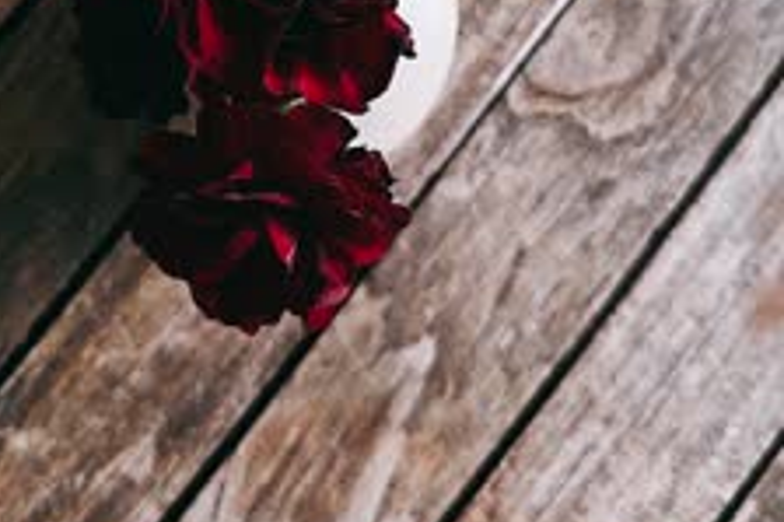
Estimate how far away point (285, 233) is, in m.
0.773
